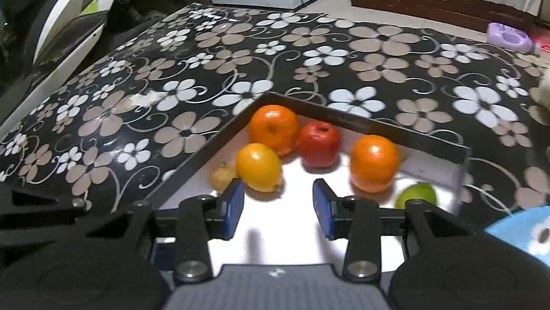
Suppose the green fruit located at (x=422, y=190) is pushed on its right side, camera view. Does it slide toward the red apple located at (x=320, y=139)?
yes
If the green fruit located at (x=422, y=190) were moved slightly rightward in the frame, would it get farther from the red apple in the image?
yes
Calling sorted(objects, key=lambda o: o.y) on pixel coordinates with y pointing down, which is last, the red apple or the green fruit located at (x=422, y=190)?
the green fruit
